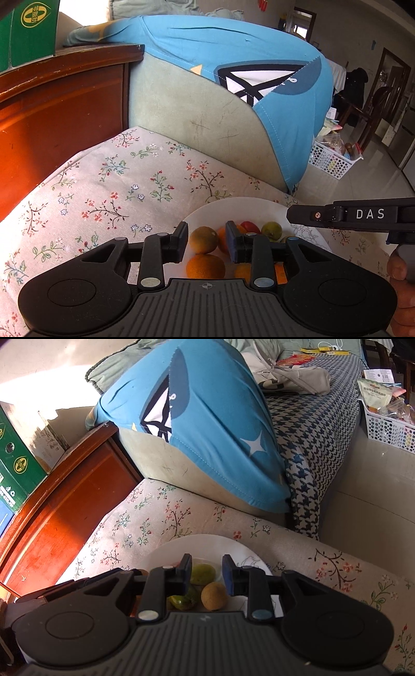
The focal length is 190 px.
the spot at pixel (86,471) z-depth - 0.336 meters.
the green round fruit at (202,573) camera range - 0.188 meters.
the tan round fruit at (214,595) depth (from camera) - 0.163 meters.
camera range to the spot at pixel (347,483) - 0.566 meters.
3D distance between the round white ceramic plate at (207,543) and the tan round fruit at (214,595) - 0.071 meters.
